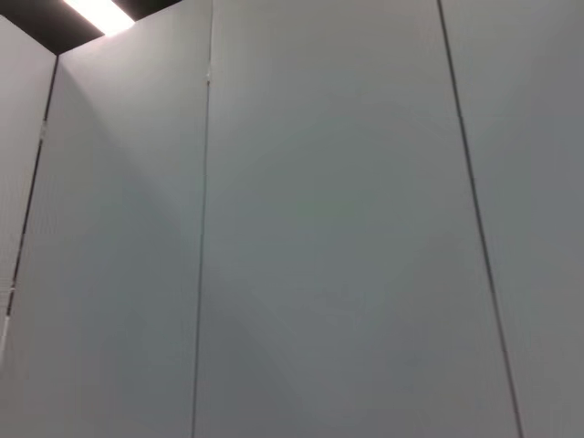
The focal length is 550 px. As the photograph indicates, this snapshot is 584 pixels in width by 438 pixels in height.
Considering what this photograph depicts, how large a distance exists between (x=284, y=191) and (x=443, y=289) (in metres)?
0.27

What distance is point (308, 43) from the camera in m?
0.85

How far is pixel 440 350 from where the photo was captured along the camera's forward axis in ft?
1.95

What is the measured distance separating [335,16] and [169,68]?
1.092 feet

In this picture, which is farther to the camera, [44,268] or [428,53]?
[44,268]

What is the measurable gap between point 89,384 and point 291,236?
1.277ft

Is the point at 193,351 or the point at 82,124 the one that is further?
the point at 82,124

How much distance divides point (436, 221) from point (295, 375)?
0.25 metres

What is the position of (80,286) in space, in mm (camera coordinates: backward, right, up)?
(-914, -357, -110)

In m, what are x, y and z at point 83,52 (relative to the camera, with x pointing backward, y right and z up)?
(-1.160, -0.446, 0.349)

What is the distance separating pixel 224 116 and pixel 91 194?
0.954 ft

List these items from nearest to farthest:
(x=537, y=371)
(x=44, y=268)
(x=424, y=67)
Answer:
(x=537, y=371) → (x=424, y=67) → (x=44, y=268)

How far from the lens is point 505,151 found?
2.072 ft

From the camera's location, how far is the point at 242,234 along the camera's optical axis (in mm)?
786

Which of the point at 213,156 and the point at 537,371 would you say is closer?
the point at 537,371

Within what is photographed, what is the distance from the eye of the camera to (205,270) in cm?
79.7

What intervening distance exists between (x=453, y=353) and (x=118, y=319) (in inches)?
20.16

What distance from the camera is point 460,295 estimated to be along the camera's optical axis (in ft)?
1.98

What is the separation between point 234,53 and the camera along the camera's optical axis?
0.93 metres

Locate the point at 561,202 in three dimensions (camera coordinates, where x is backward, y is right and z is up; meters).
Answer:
(-0.584, 0.276, 0.019)

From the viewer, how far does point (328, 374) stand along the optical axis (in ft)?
2.13

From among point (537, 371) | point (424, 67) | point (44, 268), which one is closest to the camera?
point (537, 371)

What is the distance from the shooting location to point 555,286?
561 millimetres
